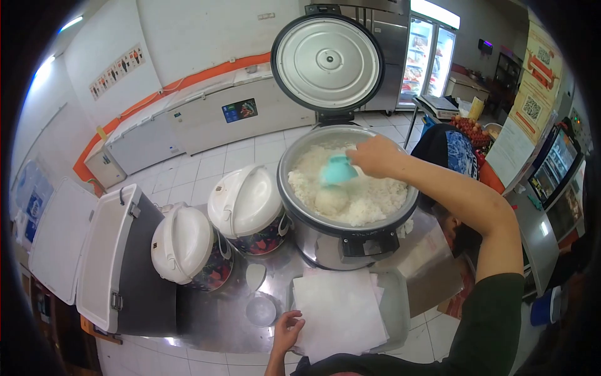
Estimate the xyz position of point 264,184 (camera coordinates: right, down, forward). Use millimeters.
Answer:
(-120, -40, 571)

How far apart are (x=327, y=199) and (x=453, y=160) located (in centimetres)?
64.7

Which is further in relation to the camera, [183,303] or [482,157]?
[482,157]

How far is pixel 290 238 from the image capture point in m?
0.693

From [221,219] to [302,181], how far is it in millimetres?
253

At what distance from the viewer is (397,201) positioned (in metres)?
0.398

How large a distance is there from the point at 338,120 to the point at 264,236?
43.4cm

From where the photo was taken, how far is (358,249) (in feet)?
1.163

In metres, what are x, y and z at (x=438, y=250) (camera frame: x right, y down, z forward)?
(1.155, 0.449, 1.312)

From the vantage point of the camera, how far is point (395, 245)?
0.350 m

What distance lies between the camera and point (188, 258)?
446 mm

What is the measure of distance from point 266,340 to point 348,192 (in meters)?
0.532

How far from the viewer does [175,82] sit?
2.145m

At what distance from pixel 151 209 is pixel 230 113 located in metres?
1.948

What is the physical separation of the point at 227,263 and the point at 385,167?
1.820 ft

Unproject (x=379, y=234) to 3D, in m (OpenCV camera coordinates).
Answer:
(0.153, 0.073, 0.365)

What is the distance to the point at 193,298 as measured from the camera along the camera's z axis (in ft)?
1.884

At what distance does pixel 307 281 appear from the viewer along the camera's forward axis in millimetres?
584

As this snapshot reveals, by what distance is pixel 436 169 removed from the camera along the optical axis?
25.3 cm
